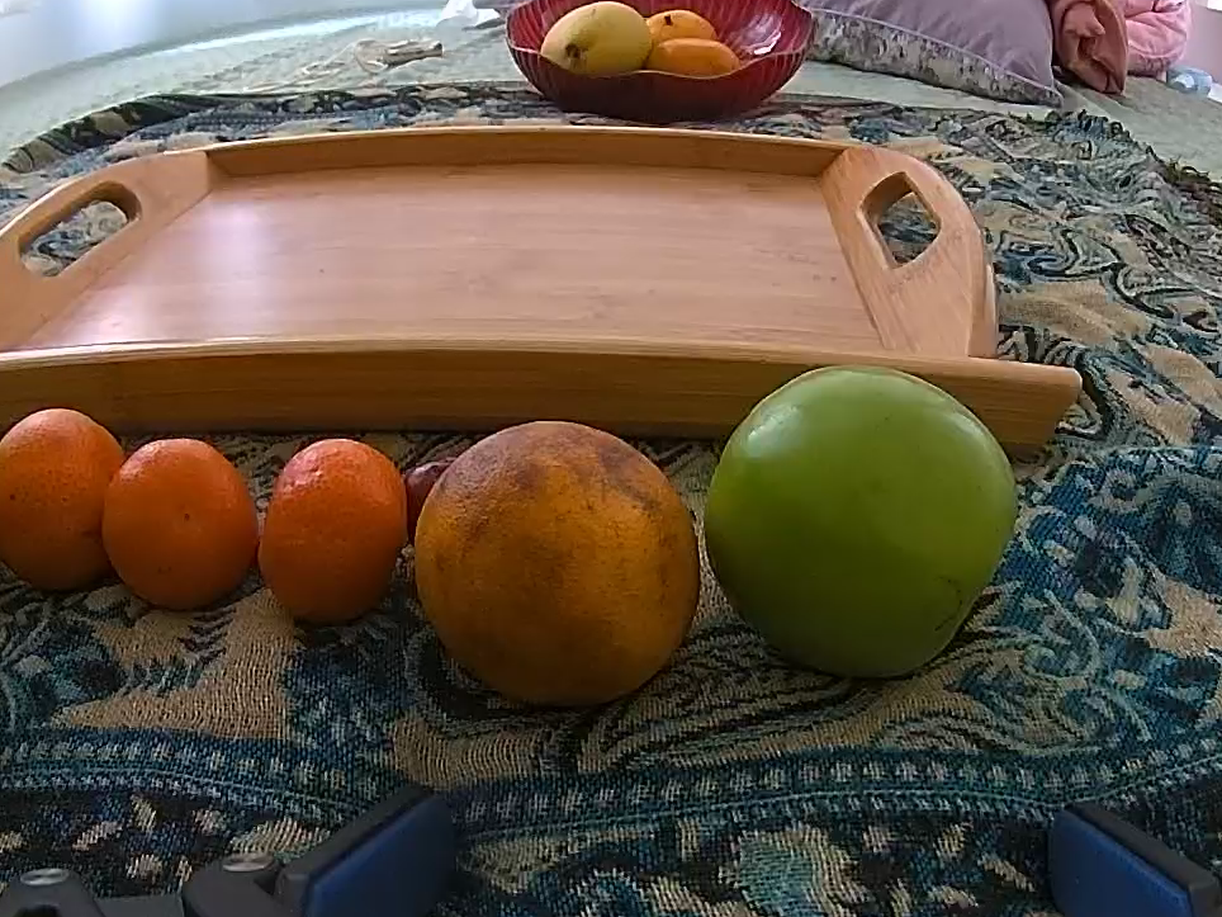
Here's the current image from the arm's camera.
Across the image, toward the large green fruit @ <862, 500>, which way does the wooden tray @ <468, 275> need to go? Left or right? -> right
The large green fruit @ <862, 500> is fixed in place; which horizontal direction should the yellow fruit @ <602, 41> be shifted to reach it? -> right
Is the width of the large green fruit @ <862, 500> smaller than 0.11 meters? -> yes
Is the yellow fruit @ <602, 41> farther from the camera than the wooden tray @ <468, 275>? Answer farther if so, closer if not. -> farther
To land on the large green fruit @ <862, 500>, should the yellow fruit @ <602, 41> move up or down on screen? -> down
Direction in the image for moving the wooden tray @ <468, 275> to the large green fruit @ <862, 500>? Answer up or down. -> down
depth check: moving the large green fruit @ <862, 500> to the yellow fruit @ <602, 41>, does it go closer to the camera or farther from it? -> farther
